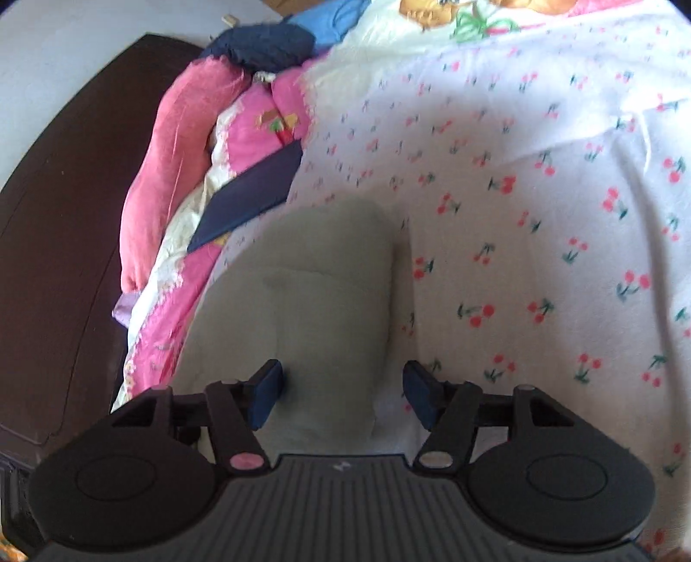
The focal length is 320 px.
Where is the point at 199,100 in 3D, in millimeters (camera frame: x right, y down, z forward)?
(-291, -393, 538)

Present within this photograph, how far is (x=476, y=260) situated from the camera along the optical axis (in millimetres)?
146

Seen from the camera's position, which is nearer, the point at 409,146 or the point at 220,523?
the point at 220,523

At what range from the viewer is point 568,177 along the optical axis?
12.1 centimetres

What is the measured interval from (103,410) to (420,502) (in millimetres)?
768

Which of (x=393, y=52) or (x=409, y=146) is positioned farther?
(x=393, y=52)

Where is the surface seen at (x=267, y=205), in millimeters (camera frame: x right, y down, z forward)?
(-96, -113, 411)

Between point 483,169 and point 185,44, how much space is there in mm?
1306

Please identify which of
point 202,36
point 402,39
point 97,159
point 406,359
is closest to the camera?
point 406,359

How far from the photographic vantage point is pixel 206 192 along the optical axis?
0.580 metres

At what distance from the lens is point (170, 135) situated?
49.6 cm

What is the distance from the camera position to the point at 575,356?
3.85 inches

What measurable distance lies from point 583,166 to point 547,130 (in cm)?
3.8

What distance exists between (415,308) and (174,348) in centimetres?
34.5

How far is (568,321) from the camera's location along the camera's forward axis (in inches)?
4.12

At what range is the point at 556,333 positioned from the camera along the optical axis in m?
0.107

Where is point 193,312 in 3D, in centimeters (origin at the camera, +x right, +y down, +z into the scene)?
(-20.0, 3.0, 40.6)

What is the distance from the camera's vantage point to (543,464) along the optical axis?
48 millimetres

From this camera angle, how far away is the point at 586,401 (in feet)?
0.290

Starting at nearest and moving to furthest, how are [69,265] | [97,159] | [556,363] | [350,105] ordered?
[556,363] → [350,105] → [69,265] → [97,159]

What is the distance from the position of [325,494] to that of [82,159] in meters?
0.956

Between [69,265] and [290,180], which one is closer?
[290,180]

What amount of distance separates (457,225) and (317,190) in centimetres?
18.1
